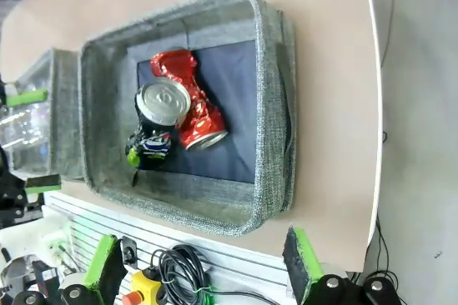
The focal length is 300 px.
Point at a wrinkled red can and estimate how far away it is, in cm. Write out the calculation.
Position in the image: (203, 127)
Edge pixels: (169, 51), (208, 145)
Apparent size = sqrt((208 - 169)^2 + (145 - 51)^2) = 102 px
Physical size: about 12.4 cm
Distance = focal length * physical size / apparent size = 300 * 12.4 / 102 = 36.5 cm
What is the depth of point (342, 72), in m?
0.260
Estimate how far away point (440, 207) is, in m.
0.746
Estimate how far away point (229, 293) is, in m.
0.521
